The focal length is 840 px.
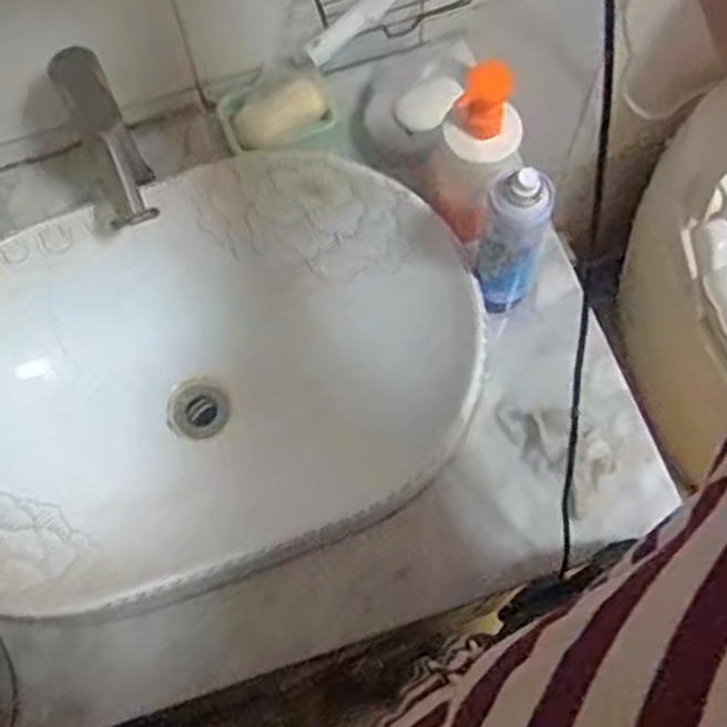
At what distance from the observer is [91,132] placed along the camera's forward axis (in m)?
0.783

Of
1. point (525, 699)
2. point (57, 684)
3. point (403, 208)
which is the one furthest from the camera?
point (403, 208)

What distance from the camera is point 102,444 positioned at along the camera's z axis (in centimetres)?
86.6

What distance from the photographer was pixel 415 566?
2.516ft

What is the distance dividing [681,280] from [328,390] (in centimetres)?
61.3

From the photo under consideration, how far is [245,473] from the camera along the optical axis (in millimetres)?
883

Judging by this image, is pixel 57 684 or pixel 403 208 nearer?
pixel 57 684

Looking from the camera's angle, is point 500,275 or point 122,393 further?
point 122,393

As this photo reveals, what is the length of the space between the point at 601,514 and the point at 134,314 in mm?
508

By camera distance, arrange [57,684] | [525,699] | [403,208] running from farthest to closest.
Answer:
1. [403,208]
2. [57,684]
3. [525,699]

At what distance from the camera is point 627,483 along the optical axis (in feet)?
2.531

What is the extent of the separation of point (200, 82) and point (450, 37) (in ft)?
0.956

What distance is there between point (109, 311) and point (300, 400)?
21.9cm

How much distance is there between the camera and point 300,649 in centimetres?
77.1

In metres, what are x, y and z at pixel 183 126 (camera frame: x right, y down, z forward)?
(-0.195, -0.253, 0.921)

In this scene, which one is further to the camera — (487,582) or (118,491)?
(118,491)

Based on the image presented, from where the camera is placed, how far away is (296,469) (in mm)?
880

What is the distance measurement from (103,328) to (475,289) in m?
0.384

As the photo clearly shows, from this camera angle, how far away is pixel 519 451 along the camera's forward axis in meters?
0.797

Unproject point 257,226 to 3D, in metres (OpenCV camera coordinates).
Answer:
(-0.111, -0.140, 0.883)

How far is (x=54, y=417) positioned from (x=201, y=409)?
14.8 cm

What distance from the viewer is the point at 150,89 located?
2.913 ft

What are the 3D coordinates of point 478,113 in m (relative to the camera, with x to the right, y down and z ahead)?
(0.096, -0.209, 0.727)
